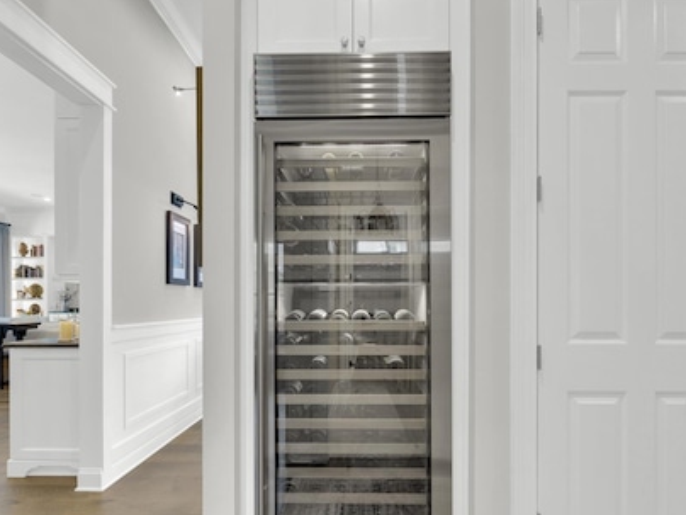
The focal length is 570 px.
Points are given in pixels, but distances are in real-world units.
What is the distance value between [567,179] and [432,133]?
53 cm

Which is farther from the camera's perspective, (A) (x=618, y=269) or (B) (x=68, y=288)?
(B) (x=68, y=288)

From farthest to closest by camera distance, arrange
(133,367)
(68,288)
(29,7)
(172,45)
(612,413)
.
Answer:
(68,288) → (172,45) → (133,367) → (29,7) → (612,413)

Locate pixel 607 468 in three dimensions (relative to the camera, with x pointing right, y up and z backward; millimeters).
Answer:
(974, -776, -2027)

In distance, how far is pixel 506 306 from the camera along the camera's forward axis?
82.0 inches

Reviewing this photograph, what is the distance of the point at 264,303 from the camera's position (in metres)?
2.20

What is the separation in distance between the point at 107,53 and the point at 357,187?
252cm

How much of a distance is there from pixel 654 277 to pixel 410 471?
46.5 inches

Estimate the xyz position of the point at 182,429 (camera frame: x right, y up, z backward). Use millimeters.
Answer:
(-1420, -1525, -4993)

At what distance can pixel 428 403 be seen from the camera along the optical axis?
2188 mm

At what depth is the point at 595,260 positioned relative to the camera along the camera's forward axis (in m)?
2.07

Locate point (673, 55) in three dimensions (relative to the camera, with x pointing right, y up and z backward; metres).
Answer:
(1.22, 0.74, -2.12)

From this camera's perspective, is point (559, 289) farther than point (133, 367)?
No

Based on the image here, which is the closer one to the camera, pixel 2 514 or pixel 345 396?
pixel 345 396

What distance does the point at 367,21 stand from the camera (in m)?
2.31

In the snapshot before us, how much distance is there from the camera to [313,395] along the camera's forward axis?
2.25 m

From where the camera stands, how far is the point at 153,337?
4.42 meters

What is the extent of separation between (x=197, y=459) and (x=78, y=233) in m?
1.81

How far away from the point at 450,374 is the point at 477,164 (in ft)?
2.63

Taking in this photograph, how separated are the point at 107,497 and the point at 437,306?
2.47 meters

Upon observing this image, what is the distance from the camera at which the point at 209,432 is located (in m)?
2.08

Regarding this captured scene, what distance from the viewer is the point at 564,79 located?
213 centimetres

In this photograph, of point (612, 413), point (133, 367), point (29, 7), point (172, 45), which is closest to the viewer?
point (612, 413)
